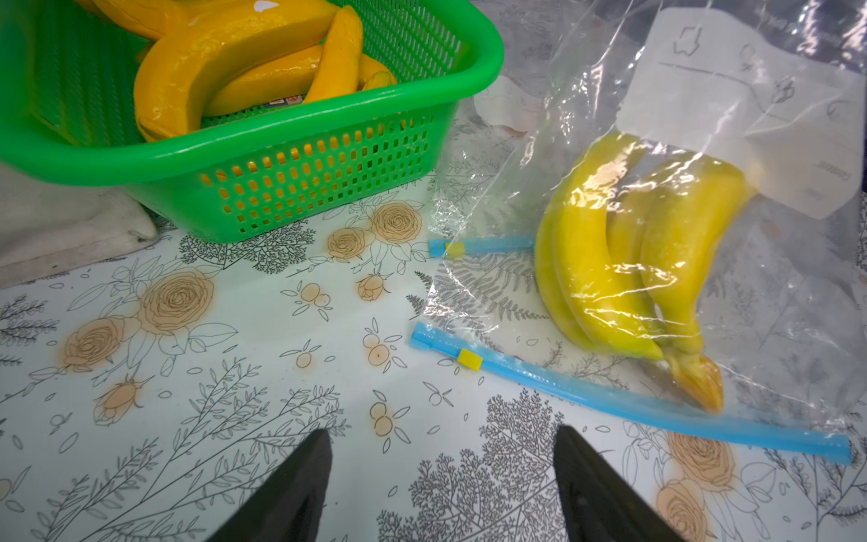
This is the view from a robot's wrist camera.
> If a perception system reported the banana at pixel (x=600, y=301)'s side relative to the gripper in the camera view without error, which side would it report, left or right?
right
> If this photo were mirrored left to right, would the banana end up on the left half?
yes
